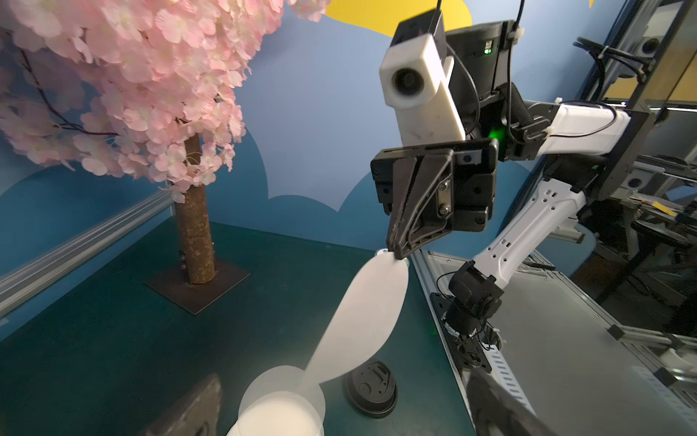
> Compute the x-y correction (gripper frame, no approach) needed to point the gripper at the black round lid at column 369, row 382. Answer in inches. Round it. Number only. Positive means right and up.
(2, -11)
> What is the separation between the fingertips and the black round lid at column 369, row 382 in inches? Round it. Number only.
13
